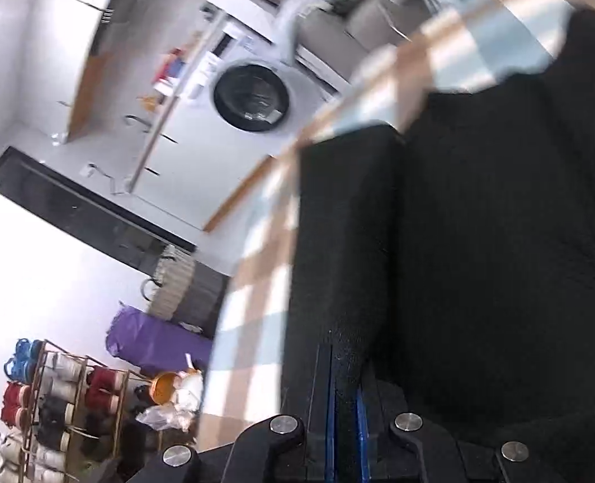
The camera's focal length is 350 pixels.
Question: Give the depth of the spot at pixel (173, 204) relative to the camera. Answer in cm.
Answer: About 328.3 cm.

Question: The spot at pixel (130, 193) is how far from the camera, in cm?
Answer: I'd say 322.4 cm.

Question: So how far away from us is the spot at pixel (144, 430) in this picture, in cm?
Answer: Its depth is about 145.7 cm.

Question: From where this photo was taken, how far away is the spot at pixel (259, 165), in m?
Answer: The camera is 2.753 m from the spot at pixel (259, 165).

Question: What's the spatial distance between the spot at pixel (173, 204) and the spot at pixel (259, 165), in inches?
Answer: I'd say 43.4 in.

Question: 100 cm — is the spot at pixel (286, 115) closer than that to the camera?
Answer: Nope

